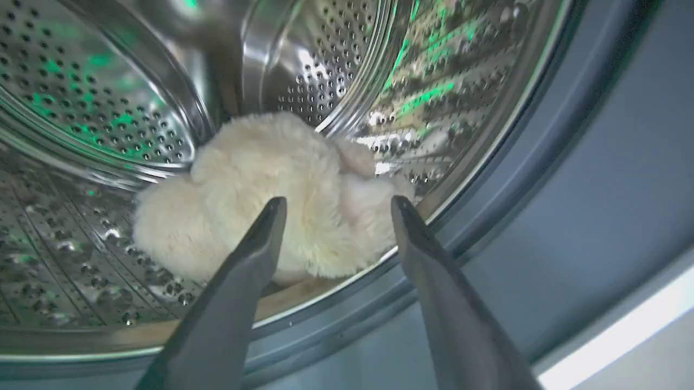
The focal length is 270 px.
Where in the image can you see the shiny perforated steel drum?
[82, 92]

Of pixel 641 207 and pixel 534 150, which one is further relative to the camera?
pixel 534 150

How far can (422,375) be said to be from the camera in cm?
12.7

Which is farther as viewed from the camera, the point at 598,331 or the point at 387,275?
the point at 387,275

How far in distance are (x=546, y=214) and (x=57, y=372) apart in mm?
240

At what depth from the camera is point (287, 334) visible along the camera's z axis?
0.16 meters

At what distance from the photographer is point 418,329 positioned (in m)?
0.14

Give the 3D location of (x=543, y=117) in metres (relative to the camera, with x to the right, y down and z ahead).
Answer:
(0.103, -0.037, 0.135)

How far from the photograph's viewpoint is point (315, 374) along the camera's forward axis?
0.14m

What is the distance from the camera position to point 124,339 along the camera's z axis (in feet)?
0.46

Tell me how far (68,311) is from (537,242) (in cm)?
24.9

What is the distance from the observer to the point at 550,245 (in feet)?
0.40

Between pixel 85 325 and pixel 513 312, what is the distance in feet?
0.72

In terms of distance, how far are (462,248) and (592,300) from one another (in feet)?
0.20

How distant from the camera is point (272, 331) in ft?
0.53

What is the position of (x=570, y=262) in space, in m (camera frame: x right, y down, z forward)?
(0.099, 0.033, 0.114)

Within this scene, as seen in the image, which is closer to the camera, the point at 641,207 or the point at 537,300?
the point at 641,207

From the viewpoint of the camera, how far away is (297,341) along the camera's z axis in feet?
0.52
